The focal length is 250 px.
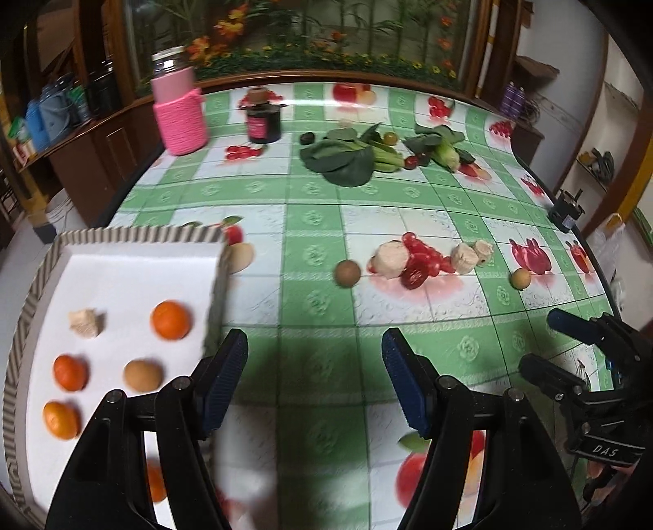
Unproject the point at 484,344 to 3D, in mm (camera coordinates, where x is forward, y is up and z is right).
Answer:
(176, -67, 149)

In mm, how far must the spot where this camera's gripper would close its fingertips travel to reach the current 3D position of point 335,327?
59

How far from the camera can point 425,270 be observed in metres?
0.207

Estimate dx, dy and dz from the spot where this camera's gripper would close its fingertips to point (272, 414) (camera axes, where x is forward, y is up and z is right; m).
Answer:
(0.014, -0.063, -0.027)

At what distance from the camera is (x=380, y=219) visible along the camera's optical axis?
25.9 cm

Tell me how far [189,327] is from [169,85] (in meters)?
0.341

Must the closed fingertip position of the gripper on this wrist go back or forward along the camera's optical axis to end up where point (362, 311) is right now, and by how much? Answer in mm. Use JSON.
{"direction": "forward", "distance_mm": 65}

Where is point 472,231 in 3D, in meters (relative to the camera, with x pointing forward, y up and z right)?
(0.258, 0.044, 0.190)

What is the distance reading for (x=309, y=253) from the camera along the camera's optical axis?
0.228m

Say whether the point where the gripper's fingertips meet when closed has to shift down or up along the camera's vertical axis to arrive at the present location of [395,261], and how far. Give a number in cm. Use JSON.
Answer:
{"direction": "up", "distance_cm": 4.0}

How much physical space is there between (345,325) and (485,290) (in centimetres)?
15.0

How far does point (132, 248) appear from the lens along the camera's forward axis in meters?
0.200

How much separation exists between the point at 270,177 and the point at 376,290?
19.5cm

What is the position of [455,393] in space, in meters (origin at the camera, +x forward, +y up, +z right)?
(0.066, -0.041, 0.046)

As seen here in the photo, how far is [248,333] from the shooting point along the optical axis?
0.592ft

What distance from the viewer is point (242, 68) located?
855mm

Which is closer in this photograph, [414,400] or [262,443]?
[414,400]

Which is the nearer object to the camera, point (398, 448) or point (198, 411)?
point (198, 411)

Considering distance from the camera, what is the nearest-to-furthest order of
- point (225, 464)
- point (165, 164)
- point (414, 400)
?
1. point (414, 400)
2. point (225, 464)
3. point (165, 164)

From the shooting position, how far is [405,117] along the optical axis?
1.428ft

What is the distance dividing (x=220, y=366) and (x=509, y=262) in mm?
308

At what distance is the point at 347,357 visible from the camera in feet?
0.566

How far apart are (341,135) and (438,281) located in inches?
9.44

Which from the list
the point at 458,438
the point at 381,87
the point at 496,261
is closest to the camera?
the point at 458,438

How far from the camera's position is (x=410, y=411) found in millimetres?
72

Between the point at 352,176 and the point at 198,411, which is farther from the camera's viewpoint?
the point at 352,176

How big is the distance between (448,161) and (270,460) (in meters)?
0.426
